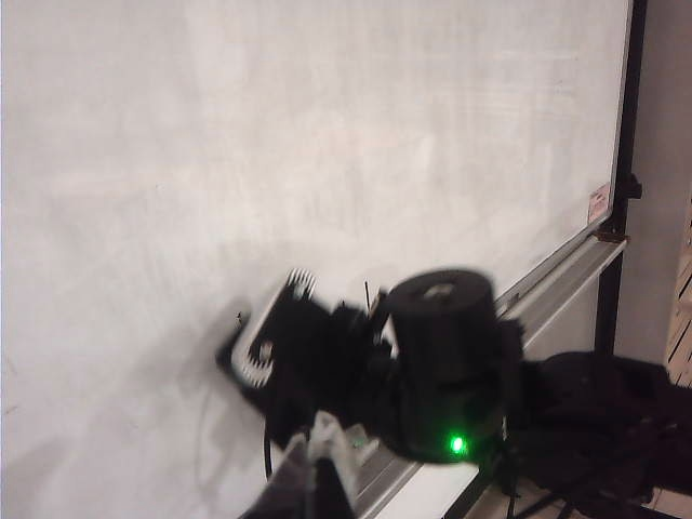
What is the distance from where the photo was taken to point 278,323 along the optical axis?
0.332 m

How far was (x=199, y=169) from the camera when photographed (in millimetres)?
333

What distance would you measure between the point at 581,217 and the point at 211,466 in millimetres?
731

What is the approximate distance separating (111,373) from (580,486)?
0.966 feet

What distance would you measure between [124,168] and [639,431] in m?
0.328

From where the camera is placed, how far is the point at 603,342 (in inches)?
43.64

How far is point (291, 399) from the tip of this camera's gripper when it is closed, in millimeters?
244

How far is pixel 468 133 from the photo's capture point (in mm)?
549

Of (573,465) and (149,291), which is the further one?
(149,291)

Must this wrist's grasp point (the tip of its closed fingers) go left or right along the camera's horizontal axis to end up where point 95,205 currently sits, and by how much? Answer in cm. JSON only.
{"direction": "left", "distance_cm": 14.5}

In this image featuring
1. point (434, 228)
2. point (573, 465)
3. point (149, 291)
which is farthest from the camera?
point (434, 228)

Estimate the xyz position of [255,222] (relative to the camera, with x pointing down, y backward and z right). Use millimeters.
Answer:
(-30, -377, -76)

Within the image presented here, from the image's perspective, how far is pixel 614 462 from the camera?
26.6 cm

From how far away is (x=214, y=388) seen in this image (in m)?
0.387

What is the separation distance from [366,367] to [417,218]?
219 millimetres

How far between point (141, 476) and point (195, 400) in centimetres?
6.2

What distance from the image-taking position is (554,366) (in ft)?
0.989

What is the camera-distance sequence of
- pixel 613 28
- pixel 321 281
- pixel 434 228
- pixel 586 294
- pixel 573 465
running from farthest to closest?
pixel 586 294 → pixel 613 28 → pixel 434 228 → pixel 321 281 → pixel 573 465

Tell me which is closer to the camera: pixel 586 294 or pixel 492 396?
pixel 492 396

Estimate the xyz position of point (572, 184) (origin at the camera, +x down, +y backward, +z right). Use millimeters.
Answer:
(-124, -798, 352)

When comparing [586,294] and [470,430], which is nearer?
[470,430]

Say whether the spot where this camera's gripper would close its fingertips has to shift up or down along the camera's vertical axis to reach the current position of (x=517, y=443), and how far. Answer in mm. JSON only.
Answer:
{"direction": "down", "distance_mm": 71}

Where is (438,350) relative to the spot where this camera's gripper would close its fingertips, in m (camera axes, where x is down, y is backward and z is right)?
(0.014, -0.186, 0.057)

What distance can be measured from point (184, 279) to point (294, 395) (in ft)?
0.367

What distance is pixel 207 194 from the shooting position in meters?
0.342

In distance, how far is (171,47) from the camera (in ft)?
0.989

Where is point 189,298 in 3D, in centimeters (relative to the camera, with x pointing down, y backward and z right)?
(2.7, -35.3, -11.9)
